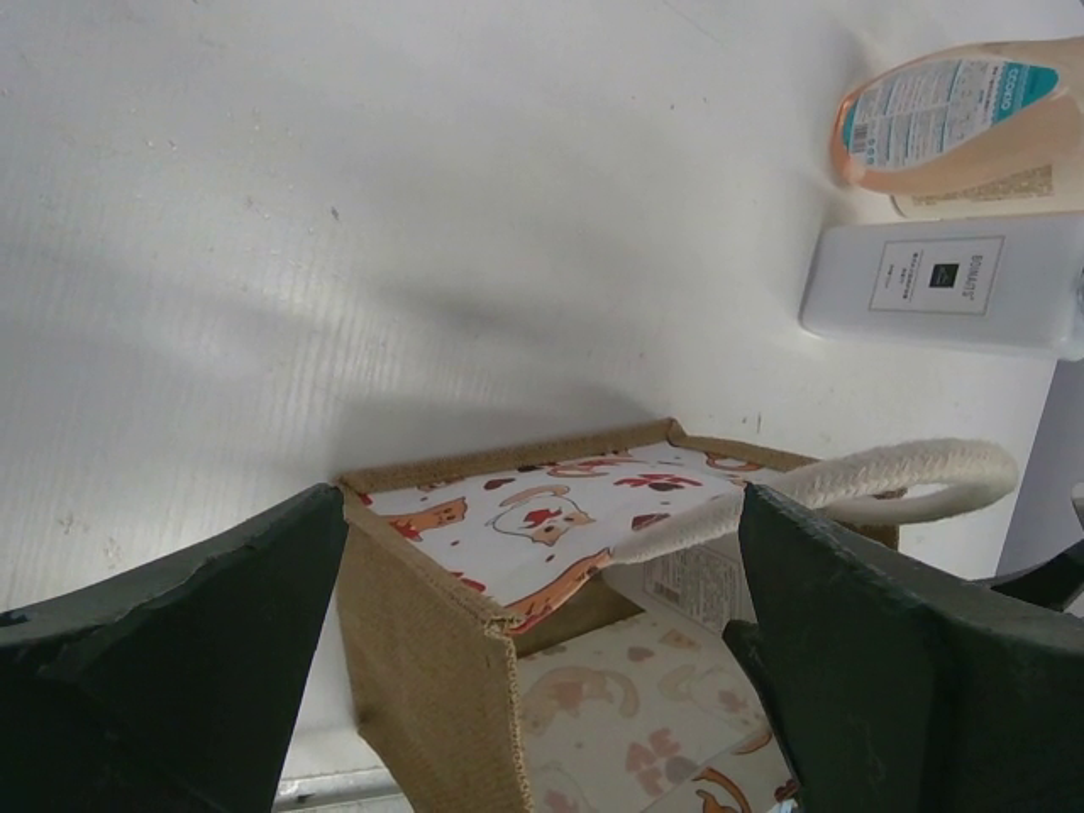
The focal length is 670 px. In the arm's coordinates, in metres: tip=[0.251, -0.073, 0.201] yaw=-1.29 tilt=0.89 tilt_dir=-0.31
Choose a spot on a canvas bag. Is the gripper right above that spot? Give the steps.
Canvas bag: pixel (434, 651)
Spot straight below the gripper: (315, 394)
Offset right in the image ≈ 0.010 m
Offset up in the image ≈ -0.081 m
Image right, in the arm's axes = (cos(yaw), sin(yaw)) = (cos(-1.29), sin(-1.29)) = (0.277, -0.961)
Image up, in the arm's axes = (-sin(yaw), cos(yaw)) = (0.961, 0.277)
Move = offset right × image right + offset up × image up = 0.010 × (0.277, -0.961) + (-0.081) × (0.961, 0.277) = (-0.075, -0.032) m
Goal = tip + move = (0.251, -0.073) + (-0.075, -0.032) = (0.176, -0.105) m
Distance to move = √((-0.075)² + (-0.032)²) = 0.082 m
Lined up (within 0.02 m)? 0.082 ≥ 0.02, so no
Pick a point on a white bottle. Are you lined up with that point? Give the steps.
White bottle: pixel (984, 283)
Spot straight below the gripper: (315, 394)
Offset right in the image ≈ 0.344 m
Offset up in the image ≈ 0.053 m
Image right, in the arm's axes = (cos(yaw), sin(yaw)) = (cos(-1.29), sin(-1.29)) = (0.277, -0.961)
Image up, in the arm's axes = (-sin(yaw), cos(yaw)) = (0.961, 0.277)
Move = offset right × image right + offset up × image up = 0.344 × (0.277, -0.961) + 0.053 × (0.961, 0.277) = (0.146, -0.316) m
Goal = tip + move = (0.251, -0.073) + (0.146, -0.316) = (0.397, -0.389) m
Distance to move = √(0.146² + (-0.316)²) = 0.348 m
Lined up (within 0.02 m)? 0.348 ≥ 0.02, so no
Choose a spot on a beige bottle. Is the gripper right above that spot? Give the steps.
Beige bottle: pixel (973, 127)
Spot straight below the gripper: (315, 394)
Offset right in the image ≈ 0.357 m
Offset up in the image ≈ 0.144 m
Image right, in the arm's axes = (cos(yaw), sin(yaw)) = (cos(-1.29), sin(-1.29)) = (0.277, -0.961)
Image up, in the arm's axes = (-sin(yaw), cos(yaw)) = (0.961, 0.277)
Move = offset right × image right + offset up × image up = 0.357 × (0.277, -0.961) + 0.144 × (0.961, 0.277) = (0.237, -0.303) m
Goal = tip + move = (0.251, -0.073) + (0.237, -0.303) = (0.488, -0.376) m
Distance to move = √(0.237² + (-0.303)²) = 0.385 m
Lined up (within 0.02 m)? 0.385 ≥ 0.02, so no
